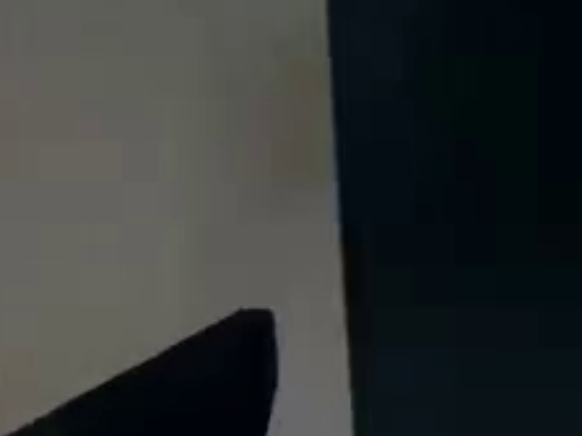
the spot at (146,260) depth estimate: 190 mm
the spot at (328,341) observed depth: 187 mm
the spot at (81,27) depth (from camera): 178 mm
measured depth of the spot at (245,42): 172 mm
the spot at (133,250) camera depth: 190 mm
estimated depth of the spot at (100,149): 185 mm
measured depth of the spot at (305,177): 177 mm
